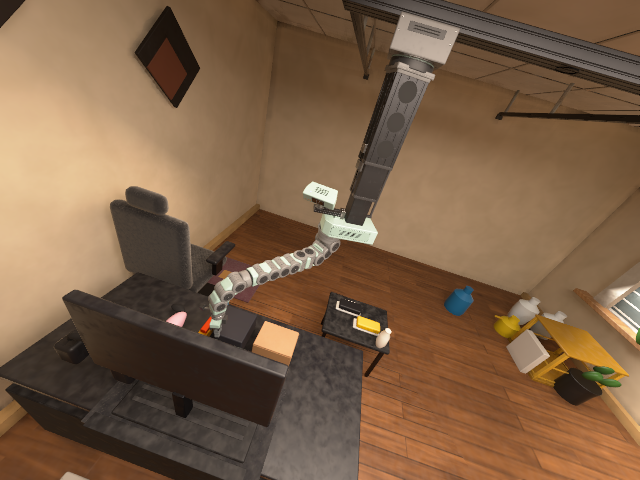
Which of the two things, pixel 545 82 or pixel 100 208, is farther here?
pixel 545 82

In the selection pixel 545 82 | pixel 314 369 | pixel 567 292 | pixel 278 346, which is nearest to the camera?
pixel 278 346

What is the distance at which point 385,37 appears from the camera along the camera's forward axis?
2.300 metres

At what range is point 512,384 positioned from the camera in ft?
8.252

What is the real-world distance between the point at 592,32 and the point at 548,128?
2298 millimetres

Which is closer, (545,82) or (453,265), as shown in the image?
(545,82)

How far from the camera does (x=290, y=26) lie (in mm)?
2938

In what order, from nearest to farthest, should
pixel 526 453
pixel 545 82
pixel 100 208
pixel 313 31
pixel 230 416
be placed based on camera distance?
pixel 230 416
pixel 100 208
pixel 526 453
pixel 545 82
pixel 313 31

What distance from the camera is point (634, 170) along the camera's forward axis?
2.960m

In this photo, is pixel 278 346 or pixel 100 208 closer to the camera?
pixel 278 346

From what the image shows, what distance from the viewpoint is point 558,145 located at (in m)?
2.990

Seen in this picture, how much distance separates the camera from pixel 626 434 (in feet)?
7.753

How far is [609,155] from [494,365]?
10.057ft

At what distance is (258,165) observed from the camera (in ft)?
12.594

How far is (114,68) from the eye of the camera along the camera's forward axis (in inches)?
53.16

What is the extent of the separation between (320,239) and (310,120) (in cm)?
270.5

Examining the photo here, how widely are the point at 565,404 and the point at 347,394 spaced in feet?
9.597

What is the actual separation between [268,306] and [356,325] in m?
1.051

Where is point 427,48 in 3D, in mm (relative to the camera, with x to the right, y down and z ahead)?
(409, -728, 870)

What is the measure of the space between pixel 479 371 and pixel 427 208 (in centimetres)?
229.9

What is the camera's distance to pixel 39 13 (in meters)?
1.005

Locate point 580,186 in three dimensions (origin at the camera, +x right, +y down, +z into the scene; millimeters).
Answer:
(3600, -739, 3161)

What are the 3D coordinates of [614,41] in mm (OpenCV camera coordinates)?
(1576, -1063, 1224)
